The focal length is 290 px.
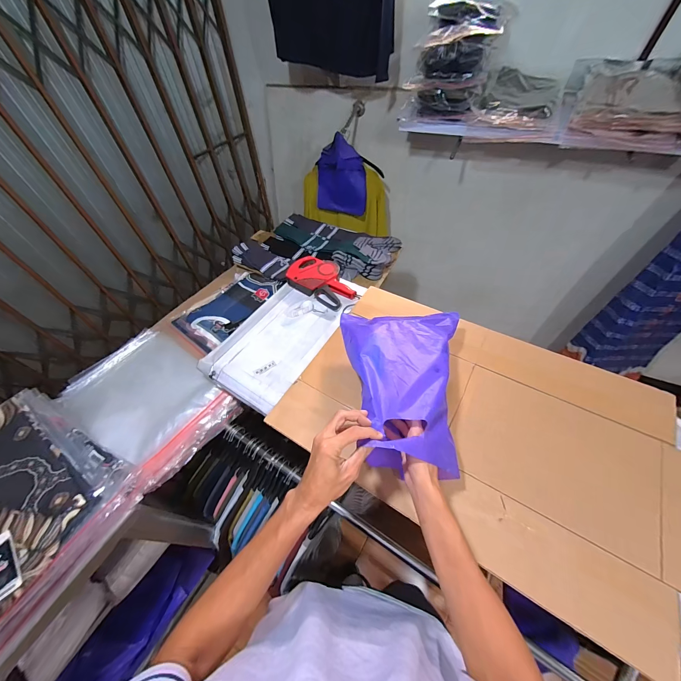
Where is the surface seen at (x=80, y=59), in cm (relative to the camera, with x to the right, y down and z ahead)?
(-102.6, -111.0, 113.0)

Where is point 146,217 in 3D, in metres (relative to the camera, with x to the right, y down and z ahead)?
(-1.054, -0.668, 1.557)

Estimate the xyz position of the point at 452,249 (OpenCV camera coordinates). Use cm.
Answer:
(66.9, -54.8, 171.5)

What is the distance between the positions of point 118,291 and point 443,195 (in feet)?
6.126

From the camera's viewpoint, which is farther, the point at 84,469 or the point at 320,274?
the point at 320,274

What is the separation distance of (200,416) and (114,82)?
1.534 metres

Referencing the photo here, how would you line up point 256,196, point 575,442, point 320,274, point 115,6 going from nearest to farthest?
point 575,442 → point 320,274 → point 115,6 → point 256,196

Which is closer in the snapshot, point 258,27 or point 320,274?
point 320,274

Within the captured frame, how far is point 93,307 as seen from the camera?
153.6 cm

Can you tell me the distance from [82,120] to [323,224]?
1123 millimetres

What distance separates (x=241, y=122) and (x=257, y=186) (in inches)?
14.31

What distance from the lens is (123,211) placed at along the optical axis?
4.787ft

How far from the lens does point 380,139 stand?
4.931ft

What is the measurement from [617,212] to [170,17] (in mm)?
2188

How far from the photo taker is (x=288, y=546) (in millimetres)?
388

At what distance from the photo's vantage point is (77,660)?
0.652m

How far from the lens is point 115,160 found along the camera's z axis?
1.378 m

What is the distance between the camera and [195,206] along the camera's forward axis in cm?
174.6

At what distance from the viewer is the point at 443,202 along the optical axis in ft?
5.131

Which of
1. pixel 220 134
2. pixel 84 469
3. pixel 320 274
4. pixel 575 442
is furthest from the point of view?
pixel 220 134

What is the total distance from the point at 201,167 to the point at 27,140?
731mm

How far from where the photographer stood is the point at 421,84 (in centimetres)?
110.3

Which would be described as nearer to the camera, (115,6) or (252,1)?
(115,6)
